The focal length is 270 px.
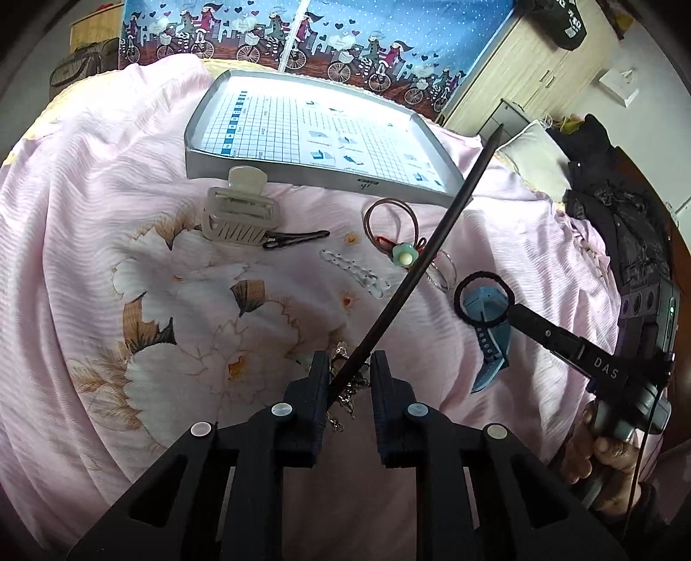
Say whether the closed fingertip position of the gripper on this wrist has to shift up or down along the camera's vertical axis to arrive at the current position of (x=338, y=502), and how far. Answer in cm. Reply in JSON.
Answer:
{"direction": "down", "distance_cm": 8.9}

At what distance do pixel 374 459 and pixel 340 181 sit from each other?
239 millimetres

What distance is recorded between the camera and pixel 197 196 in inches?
7.33

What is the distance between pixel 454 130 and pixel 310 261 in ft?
4.588

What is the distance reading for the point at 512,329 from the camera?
0.254 metres

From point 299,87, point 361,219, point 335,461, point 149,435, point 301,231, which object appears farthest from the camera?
point 299,87

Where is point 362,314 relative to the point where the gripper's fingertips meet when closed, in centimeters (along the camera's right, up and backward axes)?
(1.0, 1.9, -3.9)

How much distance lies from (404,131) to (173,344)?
1.555ft

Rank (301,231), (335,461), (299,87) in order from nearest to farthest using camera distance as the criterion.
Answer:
(335,461) → (301,231) → (299,87)

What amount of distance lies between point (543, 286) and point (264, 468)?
1.458ft

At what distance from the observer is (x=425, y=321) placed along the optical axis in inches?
7.51

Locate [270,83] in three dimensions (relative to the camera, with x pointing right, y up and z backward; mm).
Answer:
(-122, 329, -313)

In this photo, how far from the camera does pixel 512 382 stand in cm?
21.9

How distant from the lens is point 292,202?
0.764 ft

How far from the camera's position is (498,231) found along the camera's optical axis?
14.41 inches

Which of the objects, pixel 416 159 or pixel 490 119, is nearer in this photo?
pixel 416 159

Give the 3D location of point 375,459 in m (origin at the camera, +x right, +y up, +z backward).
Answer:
(0.017, -0.100, -0.134)

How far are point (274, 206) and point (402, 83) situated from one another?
107.3cm

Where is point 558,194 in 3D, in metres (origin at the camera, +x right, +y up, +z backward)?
(0.750, 0.342, -0.674)

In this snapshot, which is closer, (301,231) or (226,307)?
(226,307)

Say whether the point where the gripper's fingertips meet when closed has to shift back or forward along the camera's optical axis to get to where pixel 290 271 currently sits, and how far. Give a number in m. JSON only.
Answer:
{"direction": "forward", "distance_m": 0.039}

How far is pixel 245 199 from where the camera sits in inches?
7.46

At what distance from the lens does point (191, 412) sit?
96 millimetres

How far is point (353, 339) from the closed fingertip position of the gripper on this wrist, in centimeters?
2.5

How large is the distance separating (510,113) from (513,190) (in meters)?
0.911

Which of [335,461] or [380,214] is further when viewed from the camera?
[380,214]

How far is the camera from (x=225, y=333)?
4.84 inches
